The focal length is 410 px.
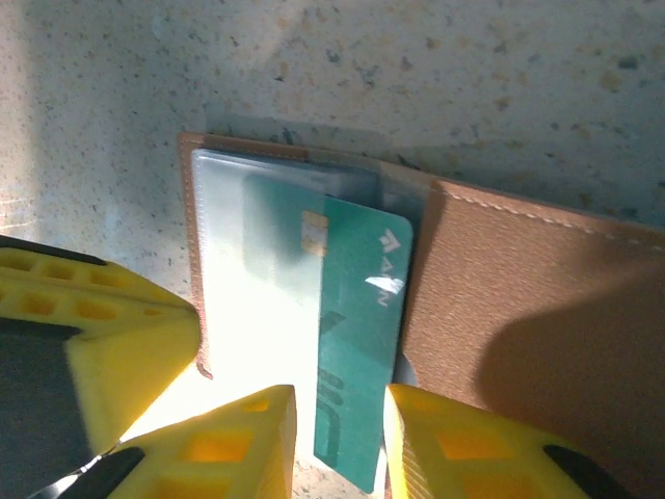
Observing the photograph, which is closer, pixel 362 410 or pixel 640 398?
pixel 640 398

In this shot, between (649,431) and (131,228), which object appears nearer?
(649,431)

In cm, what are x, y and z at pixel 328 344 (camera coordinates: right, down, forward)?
(-0.1, 2.5, 11.2)

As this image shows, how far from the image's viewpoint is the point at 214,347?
157mm

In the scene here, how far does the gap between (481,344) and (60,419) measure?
9.7 cm

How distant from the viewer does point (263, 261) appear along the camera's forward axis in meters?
0.121

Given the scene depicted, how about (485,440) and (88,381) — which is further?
(88,381)

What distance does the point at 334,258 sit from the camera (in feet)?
0.334

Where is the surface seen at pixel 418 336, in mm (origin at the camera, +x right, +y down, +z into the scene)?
(19, 19, 94)

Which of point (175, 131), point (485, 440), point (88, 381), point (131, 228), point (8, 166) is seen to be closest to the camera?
point (485, 440)

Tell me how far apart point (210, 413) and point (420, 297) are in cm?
4.9

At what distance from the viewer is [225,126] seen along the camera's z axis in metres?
0.136

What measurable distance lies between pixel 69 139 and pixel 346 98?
0.187 metres

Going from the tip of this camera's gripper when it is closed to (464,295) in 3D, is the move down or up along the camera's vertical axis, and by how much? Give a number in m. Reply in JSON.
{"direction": "up", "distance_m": 0.026}

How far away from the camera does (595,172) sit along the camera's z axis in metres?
0.075

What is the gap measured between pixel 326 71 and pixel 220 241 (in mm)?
63

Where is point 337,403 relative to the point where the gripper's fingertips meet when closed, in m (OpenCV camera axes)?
(0.000, 0.009, 0.024)

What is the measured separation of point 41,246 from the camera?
0.405 feet

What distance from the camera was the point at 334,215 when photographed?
0.323 feet

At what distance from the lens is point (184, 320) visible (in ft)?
0.384

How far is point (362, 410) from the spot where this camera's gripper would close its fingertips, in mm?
21

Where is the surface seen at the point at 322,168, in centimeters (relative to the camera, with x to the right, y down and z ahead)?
(-0.3, -2.1, 10.2)

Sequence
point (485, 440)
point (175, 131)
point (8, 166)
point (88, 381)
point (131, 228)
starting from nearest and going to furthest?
point (485, 440), point (88, 381), point (175, 131), point (131, 228), point (8, 166)

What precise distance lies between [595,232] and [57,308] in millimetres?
117

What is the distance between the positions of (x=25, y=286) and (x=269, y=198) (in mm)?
65

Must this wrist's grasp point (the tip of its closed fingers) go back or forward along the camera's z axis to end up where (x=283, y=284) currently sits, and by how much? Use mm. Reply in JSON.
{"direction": "forward", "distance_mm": 25}

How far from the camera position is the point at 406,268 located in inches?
3.54
